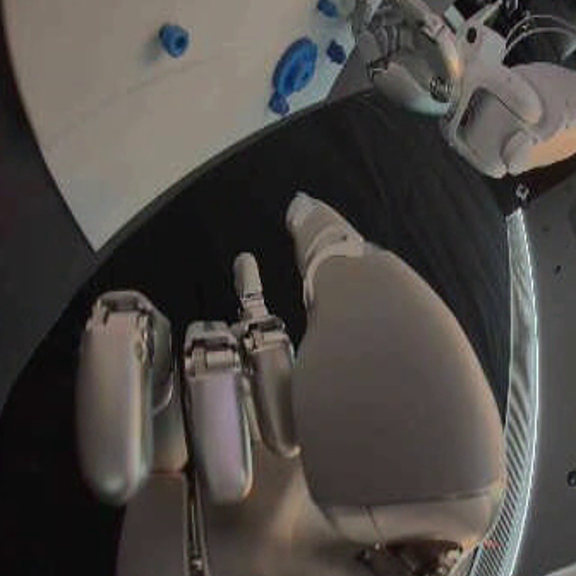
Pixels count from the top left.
Q: What depth does the camera see the surface at (247,60) at, in inches? A rough figure will do. Digits only.
A: 7
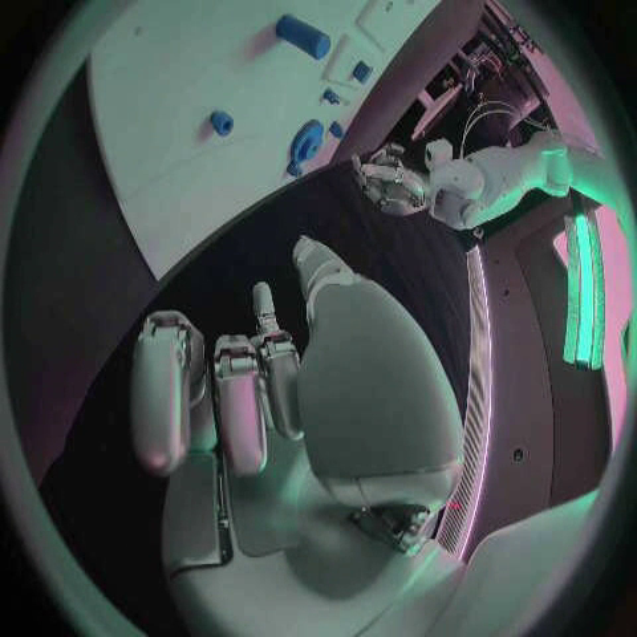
Q: What depth does the camera see the surface at (287,129) at, in inches? A rough figure will do. Digits only.
A: 7
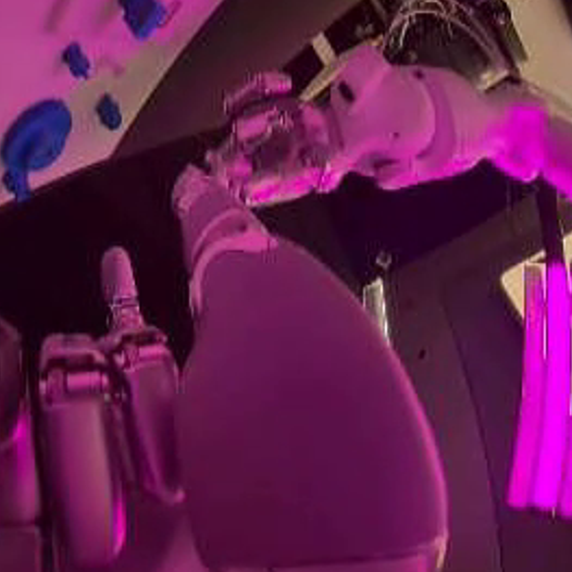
Q: What depth does the camera see the surface at (38,151) at, in inches? A rough figure will do. Digits only.
A: 6
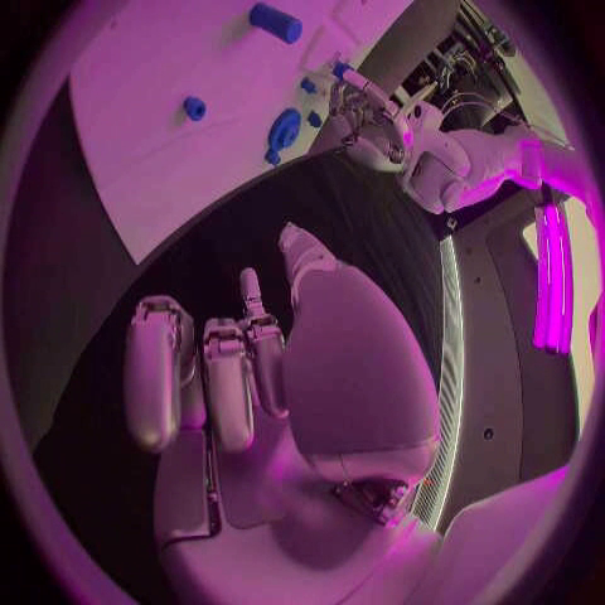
Q: What depth does the camera see the surface at (434,316) at, in inches? A rough figure will do. Digits only.
A: 44
